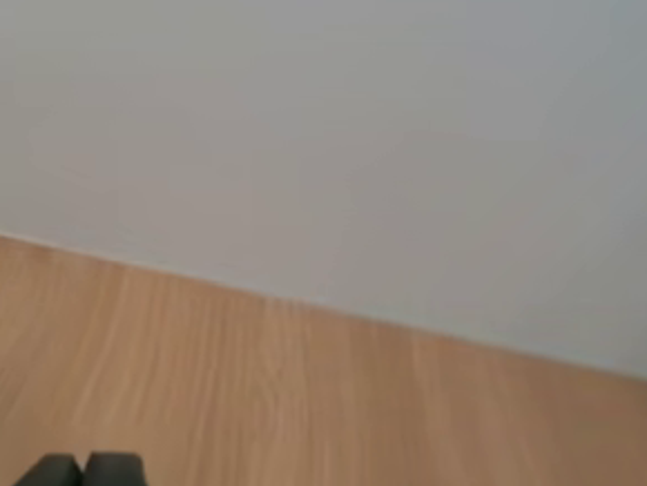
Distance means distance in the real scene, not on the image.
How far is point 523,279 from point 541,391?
0.062 metres

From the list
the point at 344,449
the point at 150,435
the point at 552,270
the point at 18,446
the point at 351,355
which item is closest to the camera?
the point at 18,446

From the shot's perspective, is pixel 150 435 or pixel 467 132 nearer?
pixel 150 435

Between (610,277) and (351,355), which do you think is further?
(610,277)

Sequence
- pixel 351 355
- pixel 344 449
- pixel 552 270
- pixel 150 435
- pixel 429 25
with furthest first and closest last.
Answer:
pixel 552 270 → pixel 351 355 → pixel 429 25 → pixel 344 449 → pixel 150 435

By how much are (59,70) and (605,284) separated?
0.319 meters

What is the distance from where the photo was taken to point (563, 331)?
0.517m

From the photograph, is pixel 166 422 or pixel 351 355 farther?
pixel 351 355

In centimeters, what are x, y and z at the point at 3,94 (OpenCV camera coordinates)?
(-17.2, -8.0, 44.6)

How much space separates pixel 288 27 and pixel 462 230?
0.146m

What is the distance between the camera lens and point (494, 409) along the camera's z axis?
0.460 meters

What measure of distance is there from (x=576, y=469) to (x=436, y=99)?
0.193 meters

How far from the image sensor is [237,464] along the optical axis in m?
0.365

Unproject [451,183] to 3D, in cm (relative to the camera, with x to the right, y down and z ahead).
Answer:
(6.6, -3.1, 47.5)

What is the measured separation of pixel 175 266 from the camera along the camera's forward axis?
0.494 metres

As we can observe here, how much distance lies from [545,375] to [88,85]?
29.8cm

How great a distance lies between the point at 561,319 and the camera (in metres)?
0.514

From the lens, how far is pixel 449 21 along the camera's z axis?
436 millimetres

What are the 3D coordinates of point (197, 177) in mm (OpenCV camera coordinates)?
(-69, -36, 470)

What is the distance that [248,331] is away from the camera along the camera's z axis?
46.3 cm

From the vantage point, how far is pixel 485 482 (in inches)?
15.87

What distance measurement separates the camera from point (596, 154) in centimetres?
46.9

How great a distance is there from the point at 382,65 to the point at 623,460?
0.229m
